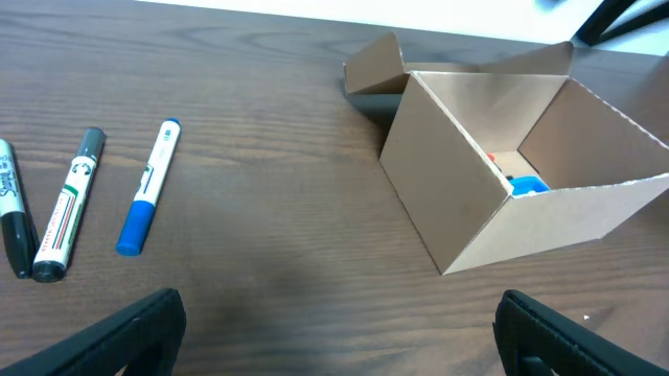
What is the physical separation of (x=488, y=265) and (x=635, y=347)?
0.385 ft

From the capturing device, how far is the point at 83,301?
205mm

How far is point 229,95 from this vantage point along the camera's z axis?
0.377m

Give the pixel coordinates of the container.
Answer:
(460, 198)

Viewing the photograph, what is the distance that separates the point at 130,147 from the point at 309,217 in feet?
0.561

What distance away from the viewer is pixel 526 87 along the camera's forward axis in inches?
13.29

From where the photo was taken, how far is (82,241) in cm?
22.9

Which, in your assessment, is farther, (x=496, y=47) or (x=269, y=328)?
(x=496, y=47)

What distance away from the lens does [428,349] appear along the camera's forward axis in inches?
8.87

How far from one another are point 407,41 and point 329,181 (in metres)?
0.384

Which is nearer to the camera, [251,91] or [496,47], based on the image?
[251,91]

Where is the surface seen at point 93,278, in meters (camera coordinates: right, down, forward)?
(-0.156, 0.057, 0.215)

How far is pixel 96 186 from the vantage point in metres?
0.262

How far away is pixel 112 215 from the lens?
24.7 cm

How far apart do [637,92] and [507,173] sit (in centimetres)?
47.4

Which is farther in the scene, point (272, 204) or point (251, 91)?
point (251, 91)

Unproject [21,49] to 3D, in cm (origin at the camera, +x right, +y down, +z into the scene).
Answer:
(-33.9, -15.0, 36.2)

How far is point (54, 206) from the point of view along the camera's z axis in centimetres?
24.4
